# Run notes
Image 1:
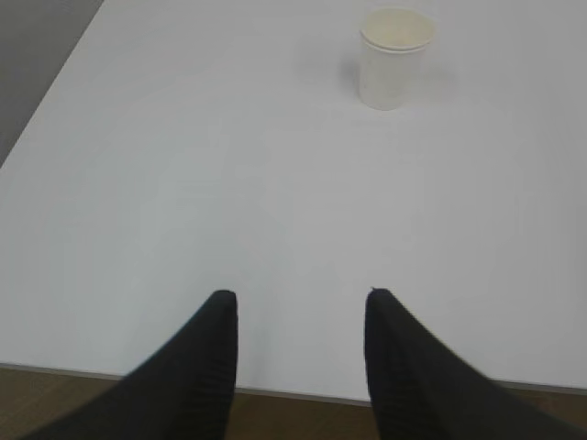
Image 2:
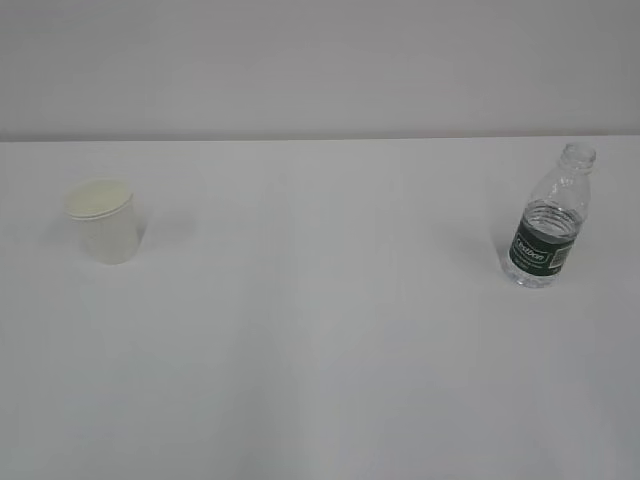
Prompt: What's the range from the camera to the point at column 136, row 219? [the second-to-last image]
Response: 401 mm.

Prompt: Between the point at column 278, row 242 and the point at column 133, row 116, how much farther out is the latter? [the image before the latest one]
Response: 87 mm.

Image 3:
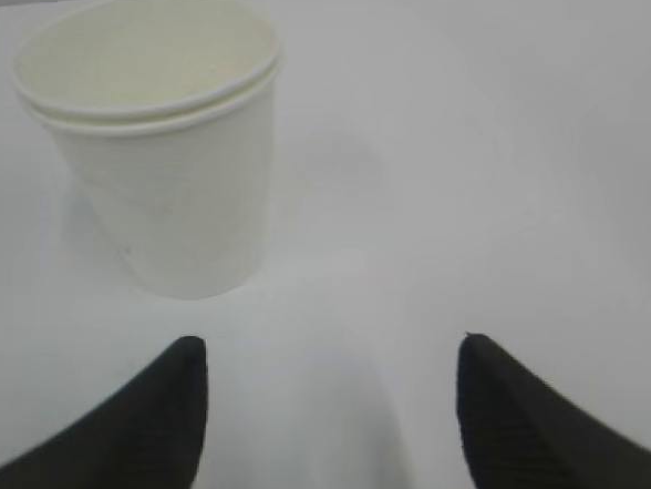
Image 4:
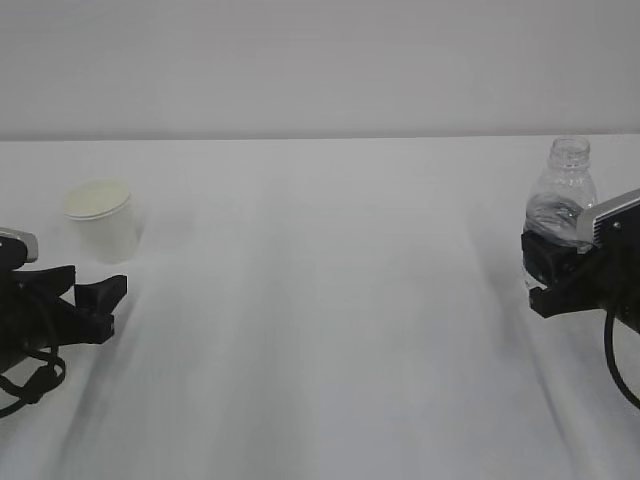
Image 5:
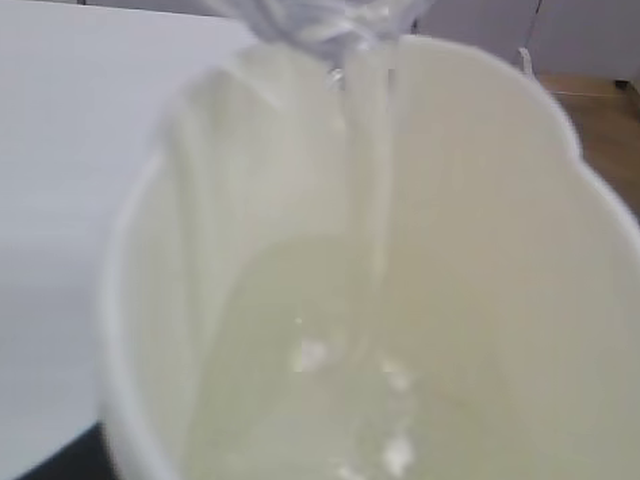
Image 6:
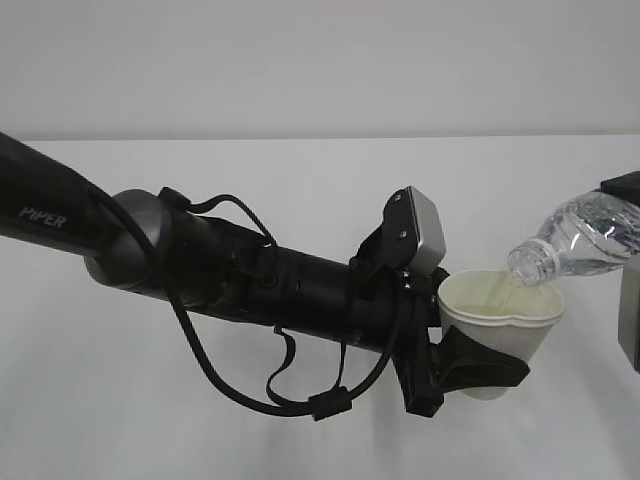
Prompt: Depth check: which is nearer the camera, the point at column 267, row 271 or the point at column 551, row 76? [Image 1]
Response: The point at column 267, row 271.

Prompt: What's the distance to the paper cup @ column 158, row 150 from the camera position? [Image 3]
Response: 143 mm.

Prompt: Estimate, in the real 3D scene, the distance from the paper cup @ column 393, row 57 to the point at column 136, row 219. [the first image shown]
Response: 289 mm.

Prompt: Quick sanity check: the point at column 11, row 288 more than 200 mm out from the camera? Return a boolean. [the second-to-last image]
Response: True

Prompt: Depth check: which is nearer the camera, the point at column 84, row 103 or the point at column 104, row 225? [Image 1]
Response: The point at column 104, row 225.

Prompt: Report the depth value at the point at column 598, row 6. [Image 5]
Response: 1787 mm.

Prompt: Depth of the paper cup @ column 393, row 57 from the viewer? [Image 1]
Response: 444 mm.

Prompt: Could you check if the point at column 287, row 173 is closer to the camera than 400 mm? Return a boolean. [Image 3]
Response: True

